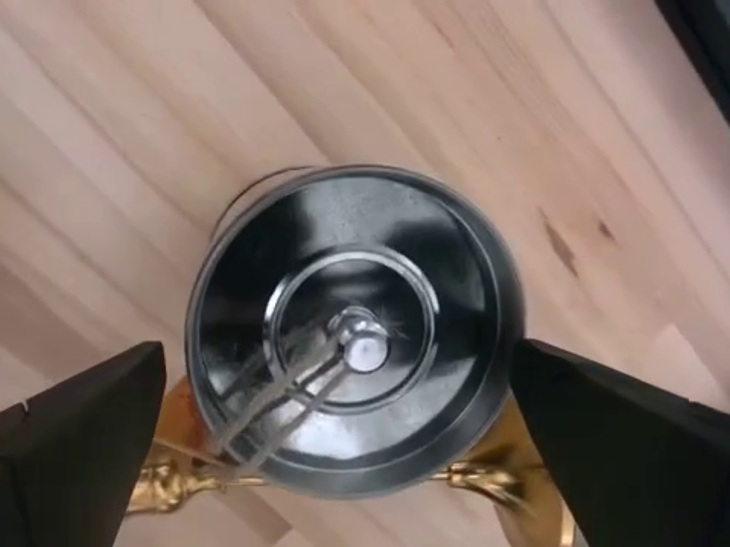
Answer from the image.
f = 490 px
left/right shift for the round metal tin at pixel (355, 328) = Right: 0.2 centimeters.
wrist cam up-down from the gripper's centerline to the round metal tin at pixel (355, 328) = Up: 0.9 centimeters.
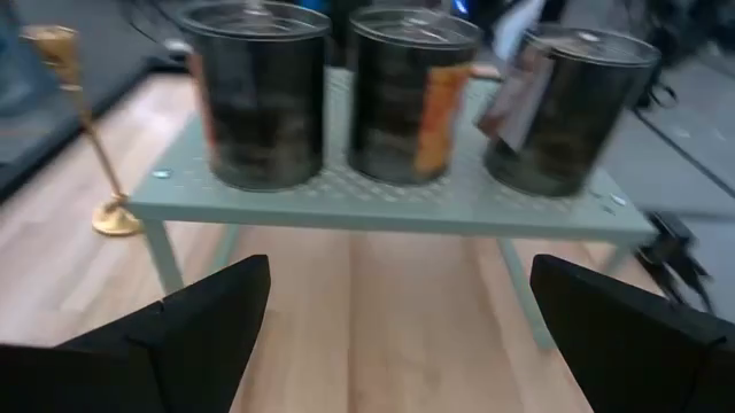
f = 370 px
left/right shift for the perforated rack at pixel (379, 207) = Left: 0.5 centimeters.
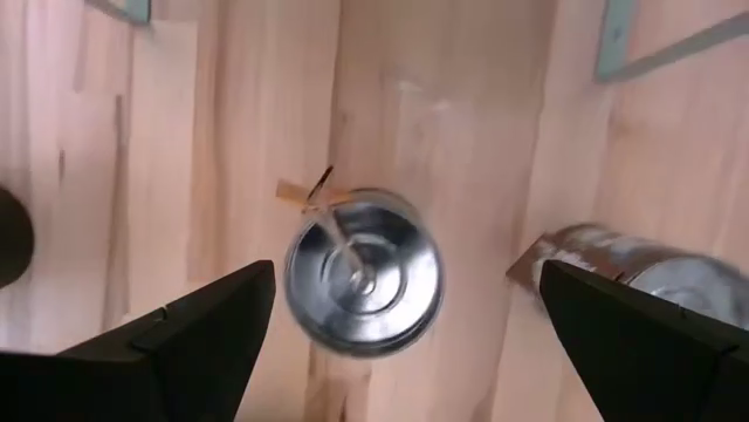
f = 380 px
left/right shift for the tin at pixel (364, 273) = Left: 1.7 centimeters.
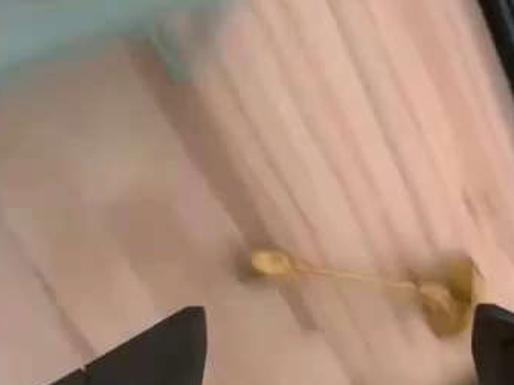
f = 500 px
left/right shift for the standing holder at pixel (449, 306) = Right: 11.1 centimeters.
